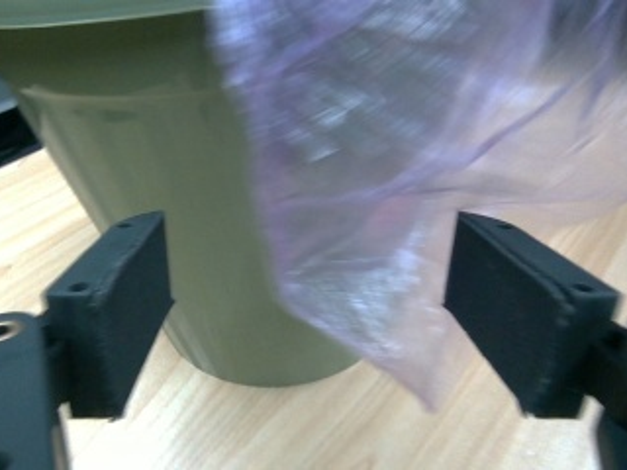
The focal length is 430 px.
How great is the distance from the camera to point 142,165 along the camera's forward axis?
0.135 metres

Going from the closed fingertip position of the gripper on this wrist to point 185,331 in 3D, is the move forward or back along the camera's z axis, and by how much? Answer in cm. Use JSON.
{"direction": "forward", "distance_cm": 9.4}

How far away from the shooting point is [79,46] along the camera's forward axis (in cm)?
10.9

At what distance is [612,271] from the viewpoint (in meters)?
0.278

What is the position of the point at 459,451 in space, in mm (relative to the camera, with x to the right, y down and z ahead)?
(66, 99, 200)

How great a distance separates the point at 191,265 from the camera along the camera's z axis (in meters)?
0.167

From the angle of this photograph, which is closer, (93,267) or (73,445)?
(93,267)

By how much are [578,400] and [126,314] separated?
82 millimetres

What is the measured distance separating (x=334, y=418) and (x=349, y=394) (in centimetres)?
1.5

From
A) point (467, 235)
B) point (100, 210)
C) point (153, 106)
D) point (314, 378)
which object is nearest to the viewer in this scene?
point (467, 235)

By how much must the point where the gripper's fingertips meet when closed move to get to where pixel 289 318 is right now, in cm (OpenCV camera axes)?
(-1.1, 3.0, 7.9)

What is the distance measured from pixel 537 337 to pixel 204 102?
0.311ft

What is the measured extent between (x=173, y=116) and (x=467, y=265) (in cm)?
9.1

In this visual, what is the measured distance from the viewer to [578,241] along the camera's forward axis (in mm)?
299

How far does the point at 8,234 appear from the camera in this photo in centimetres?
34.5

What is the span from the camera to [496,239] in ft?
0.296

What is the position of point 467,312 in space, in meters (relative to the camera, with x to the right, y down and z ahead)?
(0.034, 0.017, 0.097)

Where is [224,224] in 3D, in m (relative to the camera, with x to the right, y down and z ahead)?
(-0.033, -0.004, 0.153)

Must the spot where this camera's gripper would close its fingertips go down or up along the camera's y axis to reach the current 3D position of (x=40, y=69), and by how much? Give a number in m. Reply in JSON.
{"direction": "up", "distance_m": 0.056}

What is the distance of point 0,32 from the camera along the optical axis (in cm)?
11.1

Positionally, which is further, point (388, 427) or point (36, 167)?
point (36, 167)

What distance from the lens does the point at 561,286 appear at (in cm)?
7.3

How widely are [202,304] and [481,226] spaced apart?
4.98 inches

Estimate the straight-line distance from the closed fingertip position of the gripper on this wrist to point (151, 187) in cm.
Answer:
6.6

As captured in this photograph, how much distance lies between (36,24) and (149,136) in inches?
1.58

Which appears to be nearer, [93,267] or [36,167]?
[93,267]

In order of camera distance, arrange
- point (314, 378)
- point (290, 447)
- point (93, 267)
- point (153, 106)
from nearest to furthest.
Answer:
point (93, 267) < point (153, 106) < point (290, 447) < point (314, 378)
